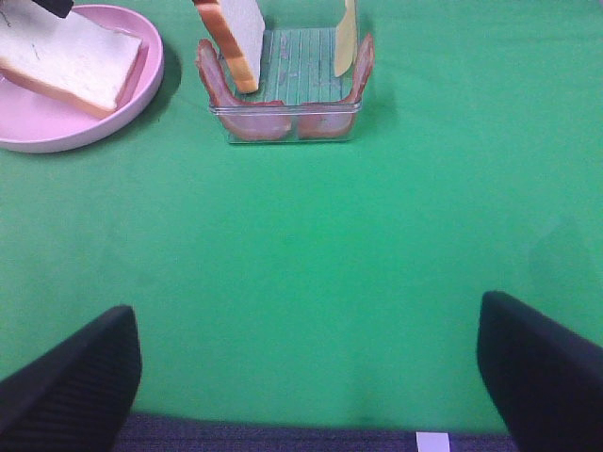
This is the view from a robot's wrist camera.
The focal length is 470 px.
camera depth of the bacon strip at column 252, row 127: 42 centimeters
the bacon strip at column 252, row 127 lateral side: Left
